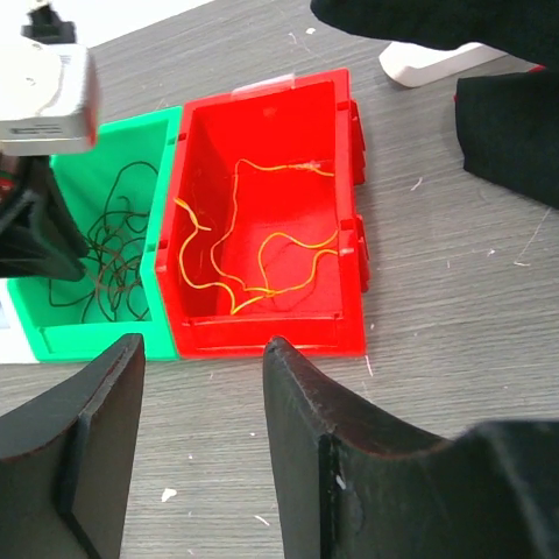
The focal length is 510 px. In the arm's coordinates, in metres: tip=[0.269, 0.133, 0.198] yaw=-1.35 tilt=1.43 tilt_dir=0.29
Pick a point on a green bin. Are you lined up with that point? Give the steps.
Green bin: at (63, 342)
Spot straight below the gripper: (333, 465)
Gap right in the image ≈ -0.176 m
Gap up in the image ≈ 0.091 m
Image right, in the arm's axes = (cos(yaw), sin(yaw)) = (cos(-1.35), sin(-1.35)) = (0.219, -0.976)
Image up, in the arm's axes = (-sin(yaw), cos(yaw)) = (0.976, 0.219)
Move = gap right × image right + gap up × image up = -0.176 × (0.219, -0.976) + 0.091 × (0.976, 0.219) = (0.050, 0.192) m
Goal = tip + move = (0.269, 0.133) + (0.050, 0.192) = (0.319, 0.325) m
Distance to move = √(0.050² + 0.192²) = 0.198 m
Lined up (within 0.02 m)? 0.198 ≥ 0.02, so no
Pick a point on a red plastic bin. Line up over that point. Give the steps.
Red plastic bin: at (287, 122)
Spot straight below the gripper: (333, 465)
Gap right in the image ≈ 0.007 m (measured parallel to the ground, though from here the point appears left of the landing spot)
Gap up in the image ≈ 0.227 m
Image right, in the arm's axes = (cos(yaw), sin(yaw)) = (cos(-1.35), sin(-1.35)) = (0.219, -0.976)
Image up, in the arm's axes = (-sin(yaw), cos(yaw)) = (0.976, 0.219)
Move = gap right × image right + gap up × image up = 0.007 × (0.219, -0.976) + 0.227 × (0.976, 0.219) = (0.223, 0.043) m
Goal = tip + move = (0.269, 0.133) + (0.223, 0.043) = (0.492, 0.176) m
Distance to move = √(0.223² + 0.043²) = 0.227 m
Lined up before moving (within 0.02 m)? 0.227 ≥ 0.02, so no
